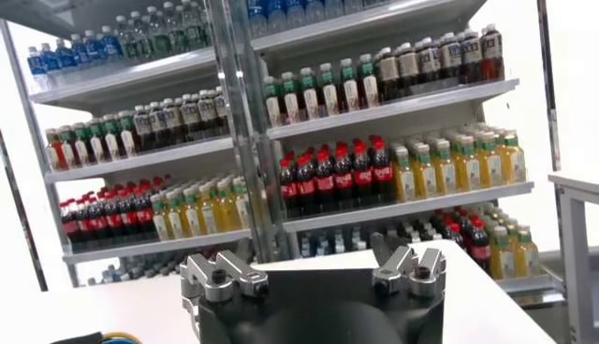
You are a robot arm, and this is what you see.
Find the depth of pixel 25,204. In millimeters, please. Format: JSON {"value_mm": 2100}
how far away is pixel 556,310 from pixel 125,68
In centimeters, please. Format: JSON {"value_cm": 180.4}
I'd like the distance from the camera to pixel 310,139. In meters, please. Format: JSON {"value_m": 1.450}
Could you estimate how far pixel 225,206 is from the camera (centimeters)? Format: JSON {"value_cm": 122.4}
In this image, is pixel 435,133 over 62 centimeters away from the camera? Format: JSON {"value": true}
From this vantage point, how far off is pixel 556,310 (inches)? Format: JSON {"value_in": 40.0}
